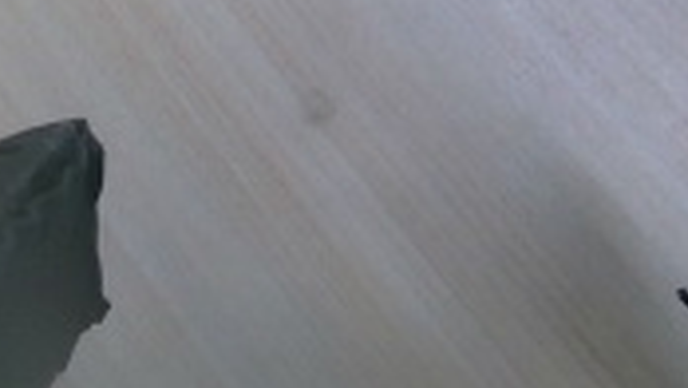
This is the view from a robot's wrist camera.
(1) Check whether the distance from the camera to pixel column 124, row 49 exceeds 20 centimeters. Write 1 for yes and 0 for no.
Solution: 0
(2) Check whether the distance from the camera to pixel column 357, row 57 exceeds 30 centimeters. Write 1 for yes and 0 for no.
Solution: 0
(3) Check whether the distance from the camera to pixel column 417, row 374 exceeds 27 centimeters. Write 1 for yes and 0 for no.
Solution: 0
